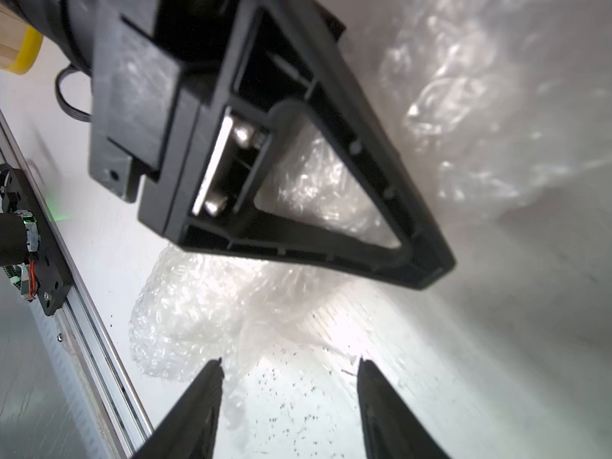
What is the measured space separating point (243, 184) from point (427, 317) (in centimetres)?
11.8

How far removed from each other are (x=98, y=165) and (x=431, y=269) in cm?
9.7

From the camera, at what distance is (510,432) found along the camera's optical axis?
126 millimetres

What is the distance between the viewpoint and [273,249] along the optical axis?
3.06 inches

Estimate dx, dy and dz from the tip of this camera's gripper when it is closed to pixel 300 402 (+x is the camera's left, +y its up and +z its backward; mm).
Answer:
(-1, -57, -76)

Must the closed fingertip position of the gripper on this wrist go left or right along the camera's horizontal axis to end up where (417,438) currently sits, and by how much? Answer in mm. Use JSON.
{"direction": "right", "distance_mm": 32}

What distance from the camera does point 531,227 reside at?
0.119 meters

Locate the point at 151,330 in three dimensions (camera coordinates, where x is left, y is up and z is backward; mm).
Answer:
(84, -51, -134)

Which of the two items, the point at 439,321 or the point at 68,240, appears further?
the point at 68,240

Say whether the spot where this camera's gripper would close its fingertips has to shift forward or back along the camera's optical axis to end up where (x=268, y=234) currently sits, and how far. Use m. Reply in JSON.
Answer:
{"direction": "back", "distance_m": 0.019}

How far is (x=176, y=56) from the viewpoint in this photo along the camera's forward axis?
51 mm

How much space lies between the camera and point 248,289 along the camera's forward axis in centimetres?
10.1

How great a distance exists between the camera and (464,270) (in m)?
0.130

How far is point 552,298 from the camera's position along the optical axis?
0.385 ft

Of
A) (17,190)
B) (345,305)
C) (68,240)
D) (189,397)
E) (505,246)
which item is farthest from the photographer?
(17,190)

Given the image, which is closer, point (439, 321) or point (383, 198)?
point (383, 198)

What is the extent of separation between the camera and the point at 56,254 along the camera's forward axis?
29.8 cm

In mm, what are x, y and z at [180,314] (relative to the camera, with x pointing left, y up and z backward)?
(61, -38, -120)

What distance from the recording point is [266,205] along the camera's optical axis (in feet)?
0.277

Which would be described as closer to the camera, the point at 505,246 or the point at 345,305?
the point at 505,246

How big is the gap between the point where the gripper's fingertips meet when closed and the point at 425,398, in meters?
0.088

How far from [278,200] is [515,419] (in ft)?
0.473

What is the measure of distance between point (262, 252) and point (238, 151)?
0.093ft

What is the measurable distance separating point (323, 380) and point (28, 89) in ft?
1.634

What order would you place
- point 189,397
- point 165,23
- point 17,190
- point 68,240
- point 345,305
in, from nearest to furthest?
point 165,23 → point 189,397 → point 345,305 → point 68,240 → point 17,190

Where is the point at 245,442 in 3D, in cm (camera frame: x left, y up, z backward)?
(4.6, -15.0, -19.3)

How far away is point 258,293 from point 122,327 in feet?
0.789
